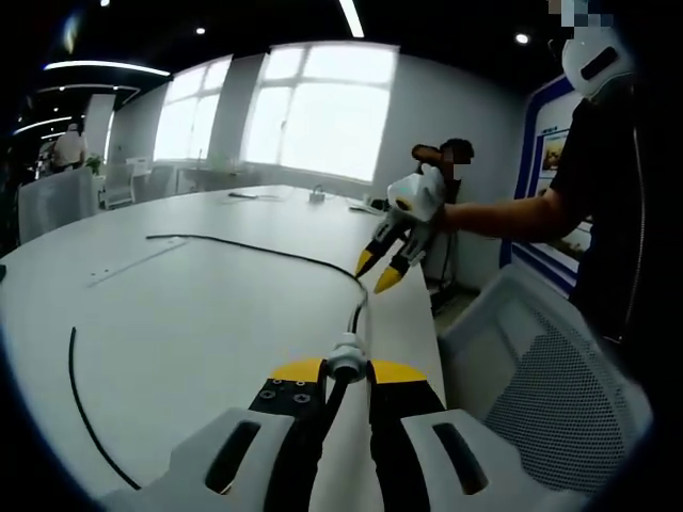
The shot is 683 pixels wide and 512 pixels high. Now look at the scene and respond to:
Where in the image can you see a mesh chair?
(555, 385)

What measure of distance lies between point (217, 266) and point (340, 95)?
254.5cm

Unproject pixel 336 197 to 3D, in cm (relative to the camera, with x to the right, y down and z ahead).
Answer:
(-6.9, -48.9, 178.1)

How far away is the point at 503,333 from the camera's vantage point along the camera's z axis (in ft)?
0.77

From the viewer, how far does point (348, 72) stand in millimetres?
1973

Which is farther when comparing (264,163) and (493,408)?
(264,163)

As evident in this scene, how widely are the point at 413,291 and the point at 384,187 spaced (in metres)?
2.05

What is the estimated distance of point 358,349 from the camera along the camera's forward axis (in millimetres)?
119

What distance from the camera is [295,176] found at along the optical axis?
8.272ft

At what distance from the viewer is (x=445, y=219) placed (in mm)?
351

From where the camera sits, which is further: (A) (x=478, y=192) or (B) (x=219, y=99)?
(B) (x=219, y=99)

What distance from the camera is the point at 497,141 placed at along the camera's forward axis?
180.7 cm

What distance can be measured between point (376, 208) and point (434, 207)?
136.2 cm

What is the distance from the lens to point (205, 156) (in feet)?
8.67

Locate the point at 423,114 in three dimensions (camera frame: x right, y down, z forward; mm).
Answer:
(829, -1531, 1952)

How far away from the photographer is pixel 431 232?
0.33 meters

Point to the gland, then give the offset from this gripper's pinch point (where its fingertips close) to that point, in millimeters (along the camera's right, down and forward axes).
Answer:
[347, 357], offset (-2, -6, -5)

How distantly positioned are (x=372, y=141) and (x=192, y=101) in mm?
3108

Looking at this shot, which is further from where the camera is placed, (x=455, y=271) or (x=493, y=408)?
(x=455, y=271)
